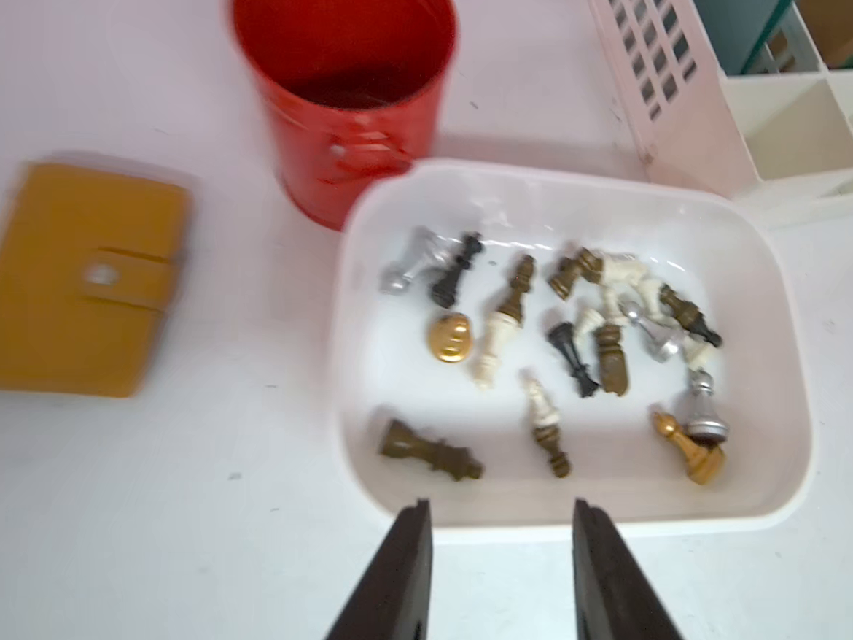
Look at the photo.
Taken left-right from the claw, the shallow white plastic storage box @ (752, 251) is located 15.3 centimeters right.
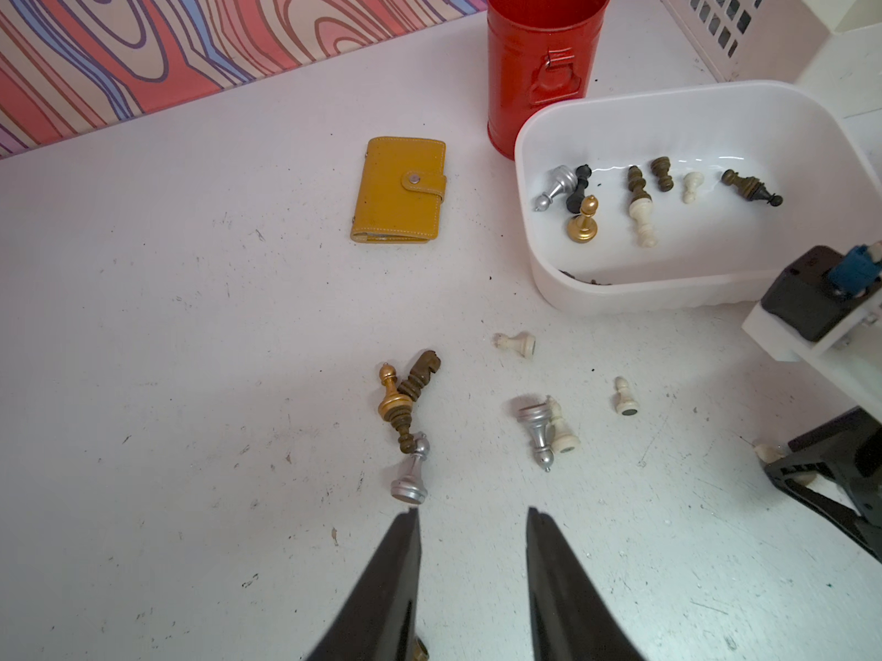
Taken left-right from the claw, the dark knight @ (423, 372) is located 3.4 centimeters left.
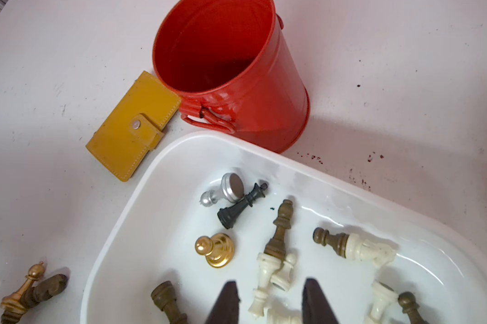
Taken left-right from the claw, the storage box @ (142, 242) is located 10.9 centimeters left.
